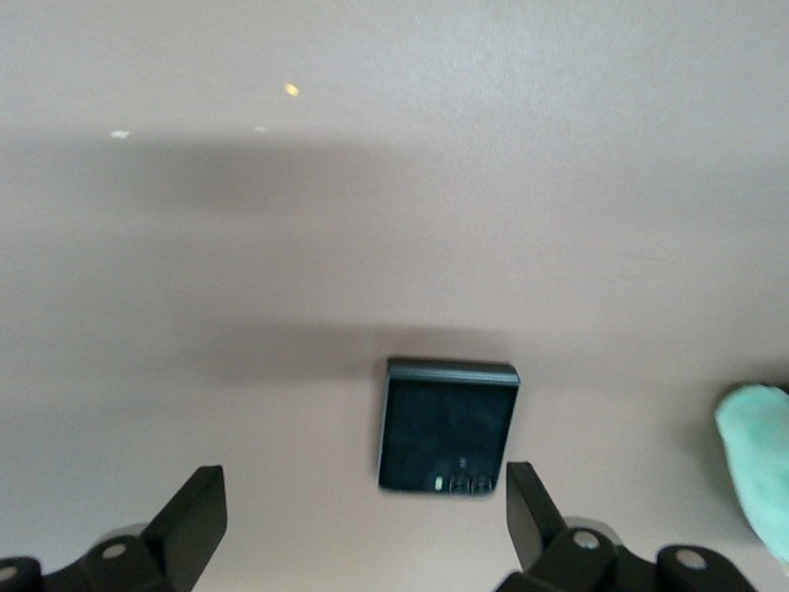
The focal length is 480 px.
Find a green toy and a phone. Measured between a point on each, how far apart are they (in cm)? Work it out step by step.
Green toy: pixel (757, 463), depth ≈ 24.8 cm
Phone: pixel (448, 426), depth ≈ 26.3 cm
Gap across the image ≈ 16.2 cm
Depth gap = 26.3 − 24.8 = 1.5 cm
Total distance = √(gap across the image² + depth gap²) = √(16.2² + 1.5²) = 16.3 cm
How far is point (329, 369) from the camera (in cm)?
26.0
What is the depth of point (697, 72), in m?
0.216
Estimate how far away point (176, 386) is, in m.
0.260
